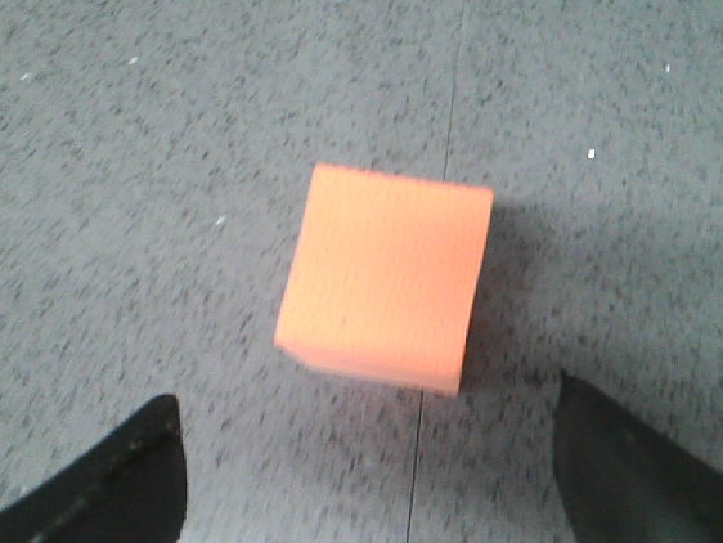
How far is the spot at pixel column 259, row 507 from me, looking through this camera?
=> Around 24.4cm.
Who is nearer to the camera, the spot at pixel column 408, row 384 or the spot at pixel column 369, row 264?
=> The spot at pixel column 369, row 264.
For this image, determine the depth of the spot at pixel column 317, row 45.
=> Around 30.1cm.
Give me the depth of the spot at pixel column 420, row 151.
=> Around 28.1cm.
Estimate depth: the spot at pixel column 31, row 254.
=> Around 28.3cm.
